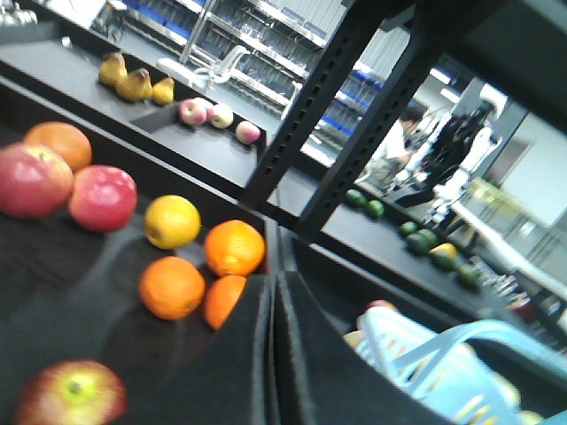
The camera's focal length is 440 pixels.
| depth at pixel 152,400 | 0.061 meters. |
| pixel 20,77 distance from pixel 95,334 | 0.597 meters. |
| distance camera to pixel 20,77 | 0.839 meters. |
| pixel 155,122 rearward offset from pixel 171,328 | 0.629 meters. |
| spatial distance pixel 384,335 to pixel 171,328 | 0.264 meters. |
| pixel 384,335 depth (from camera) | 0.550 meters. |
| pixel 99,374 depth value | 0.335 meters. |
